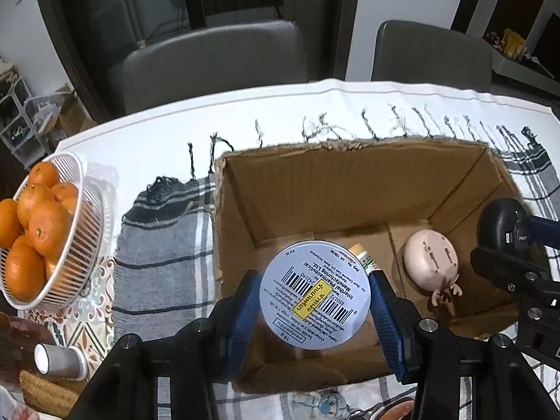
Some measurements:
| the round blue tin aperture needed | 1.8 in |
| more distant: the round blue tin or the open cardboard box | the open cardboard box |
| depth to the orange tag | 7.8 in |
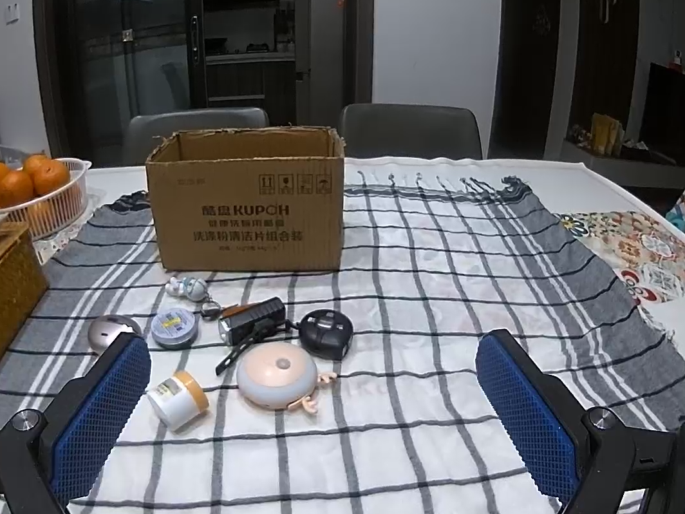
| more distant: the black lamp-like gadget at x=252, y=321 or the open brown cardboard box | the open brown cardboard box |
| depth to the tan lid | 11.4 in |
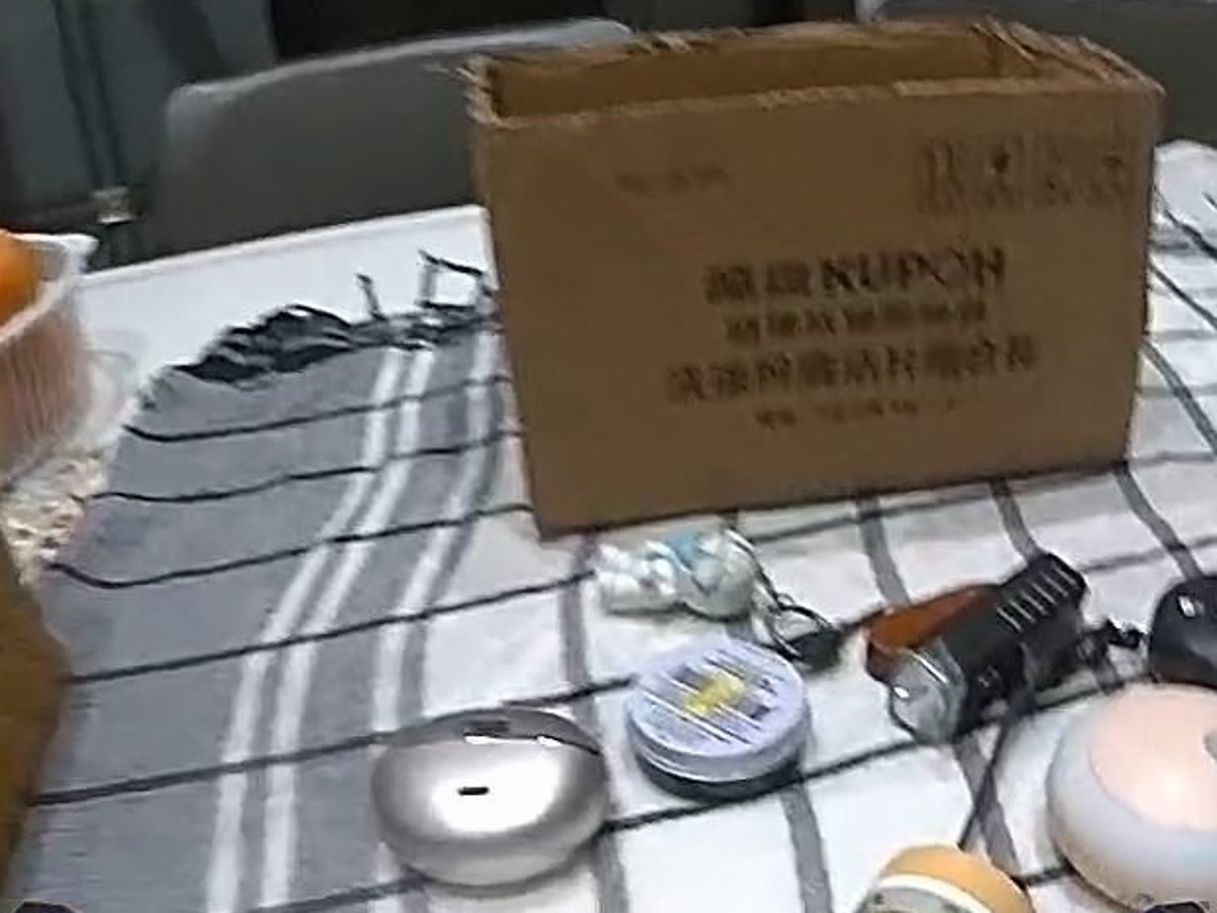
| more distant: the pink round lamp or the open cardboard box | the open cardboard box |
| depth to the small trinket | 15.1 in |
